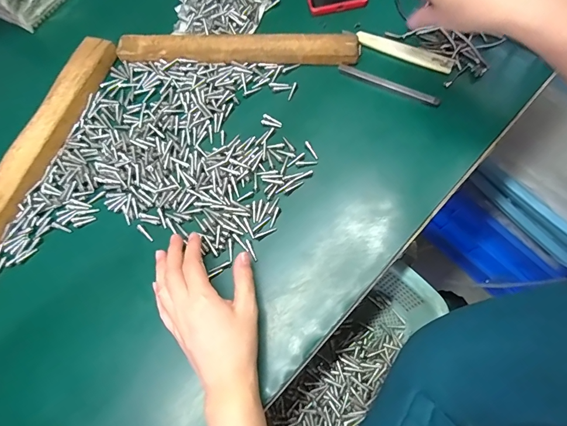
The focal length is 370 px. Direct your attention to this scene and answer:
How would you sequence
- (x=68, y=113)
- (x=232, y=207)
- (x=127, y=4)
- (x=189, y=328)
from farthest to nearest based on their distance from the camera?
1. (x=127, y=4)
2. (x=68, y=113)
3. (x=232, y=207)
4. (x=189, y=328)

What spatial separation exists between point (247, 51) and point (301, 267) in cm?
27.4

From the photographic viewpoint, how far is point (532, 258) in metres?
0.785

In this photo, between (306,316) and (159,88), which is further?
(159,88)

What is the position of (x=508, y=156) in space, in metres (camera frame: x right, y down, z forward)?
(0.420, -0.105, 0.699)

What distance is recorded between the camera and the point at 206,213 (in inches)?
16.20

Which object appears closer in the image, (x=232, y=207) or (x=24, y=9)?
(x=232, y=207)

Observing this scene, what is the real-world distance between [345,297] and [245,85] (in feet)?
0.915

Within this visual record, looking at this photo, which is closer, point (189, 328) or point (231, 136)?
point (189, 328)

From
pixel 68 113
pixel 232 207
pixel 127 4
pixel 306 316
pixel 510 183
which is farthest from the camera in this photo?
pixel 510 183

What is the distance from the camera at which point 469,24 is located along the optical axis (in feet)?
1.088

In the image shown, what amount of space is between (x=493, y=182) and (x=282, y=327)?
590mm

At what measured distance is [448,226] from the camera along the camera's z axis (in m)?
0.980

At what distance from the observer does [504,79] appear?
48.3 centimetres

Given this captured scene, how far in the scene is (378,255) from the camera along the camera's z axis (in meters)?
0.380

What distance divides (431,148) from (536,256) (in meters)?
0.526

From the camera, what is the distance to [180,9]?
503mm

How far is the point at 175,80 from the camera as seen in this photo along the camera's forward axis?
0.471 metres

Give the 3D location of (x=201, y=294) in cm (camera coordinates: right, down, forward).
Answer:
(-7.3, 7.2, 33.2)

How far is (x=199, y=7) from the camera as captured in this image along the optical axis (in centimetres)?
49.1

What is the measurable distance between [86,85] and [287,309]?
36.8 centimetres

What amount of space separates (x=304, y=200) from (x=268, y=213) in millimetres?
42

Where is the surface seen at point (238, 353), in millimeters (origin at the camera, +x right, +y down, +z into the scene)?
(-38, 119, 317)
